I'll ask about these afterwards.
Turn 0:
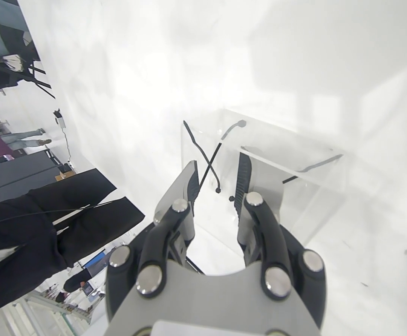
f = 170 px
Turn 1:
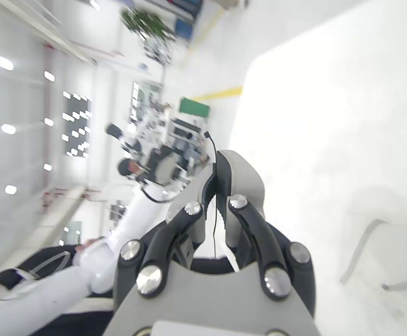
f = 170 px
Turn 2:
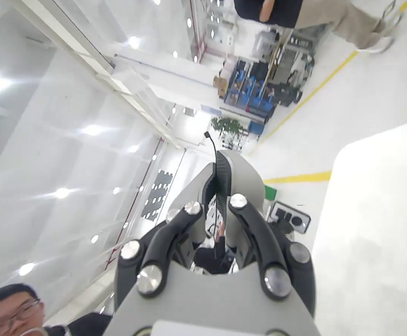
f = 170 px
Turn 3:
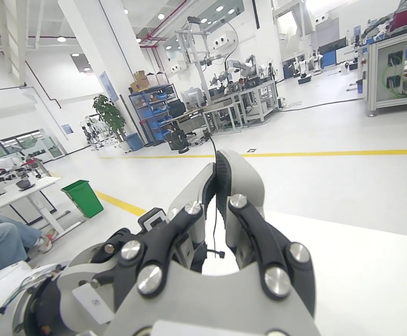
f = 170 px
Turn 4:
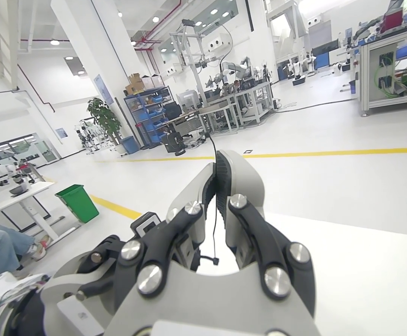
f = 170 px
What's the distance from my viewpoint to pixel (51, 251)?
Measured from the camera, pixel (51, 251) is 1979 mm away.

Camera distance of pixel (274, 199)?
The depth at pixel (274, 199) is 1459 mm.

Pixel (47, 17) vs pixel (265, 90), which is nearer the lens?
Pixel (47, 17) and pixel (265, 90) differ in depth, and the closer of them is pixel (265, 90).

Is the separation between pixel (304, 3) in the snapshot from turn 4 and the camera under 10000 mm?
yep

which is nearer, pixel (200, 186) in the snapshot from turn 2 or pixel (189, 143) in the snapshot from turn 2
Looking at pixel (200, 186) in the snapshot from turn 2 and pixel (189, 143) in the snapshot from turn 2, the camera sits closer to pixel (200, 186) in the snapshot from turn 2.

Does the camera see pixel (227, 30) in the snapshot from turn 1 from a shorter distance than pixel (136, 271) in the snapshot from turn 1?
nope

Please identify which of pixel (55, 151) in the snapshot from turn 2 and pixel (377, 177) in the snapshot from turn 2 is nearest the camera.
Weighing pixel (55, 151) in the snapshot from turn 2 against pixel (377, 177) in the snapshot from turn 2 for camera distance, the nearer is pixel (377, 177) in the snapshot from turn 2.

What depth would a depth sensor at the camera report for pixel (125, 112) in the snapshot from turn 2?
In camera coordinates, pixel (125, 112) in the snapshot from turn 2 has a depth of 5949 mm.

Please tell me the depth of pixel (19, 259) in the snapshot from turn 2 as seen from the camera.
The camera sees pixel (19, 259) in the snapshot from turn 2 at a depth of 4169 mm.

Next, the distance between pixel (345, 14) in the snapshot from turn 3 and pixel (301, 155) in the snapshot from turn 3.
Straight-line distance, pixel (345, 14) in the snapshot from turn 3 to pixel (301, 155) in the snapshot from turn 3: 5476 mm.

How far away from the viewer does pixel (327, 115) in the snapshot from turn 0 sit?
From where the picture was taken, pixel (327, 115) in the snapshot from turn 0 is about 87 mm away.

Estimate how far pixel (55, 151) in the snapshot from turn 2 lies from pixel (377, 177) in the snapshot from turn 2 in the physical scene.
The 3D distance between pixel (377, 177) in the snapshot from turn 2 and pixel (55, 151) in the snapshot from turn 2 comes to 5621 mm.

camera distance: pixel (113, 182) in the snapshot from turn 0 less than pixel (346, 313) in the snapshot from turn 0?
nope

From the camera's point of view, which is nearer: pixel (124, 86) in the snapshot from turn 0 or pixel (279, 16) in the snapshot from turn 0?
Of pixel (124, 86) in the snapshot from turn 0 and pixel (279, 16) in the snapshot from turn 0, the camera is closer to pixel (279, 16) in the snapshot from turn 0.

